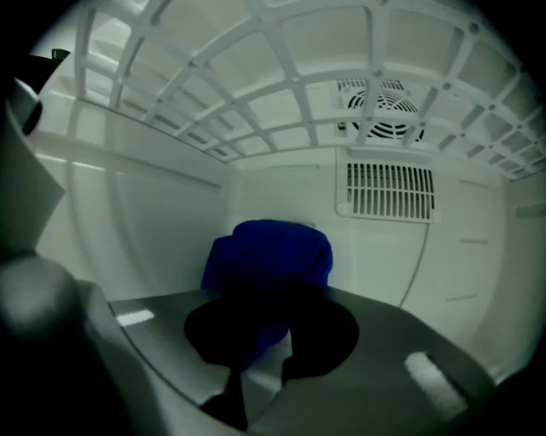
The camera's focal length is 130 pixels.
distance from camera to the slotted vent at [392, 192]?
90 mm
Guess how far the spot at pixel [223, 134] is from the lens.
91 mm
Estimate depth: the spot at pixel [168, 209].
90 mm
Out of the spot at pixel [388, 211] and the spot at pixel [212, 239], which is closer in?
The spot at pixel [388, 211]
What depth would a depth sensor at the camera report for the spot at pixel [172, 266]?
93 mm
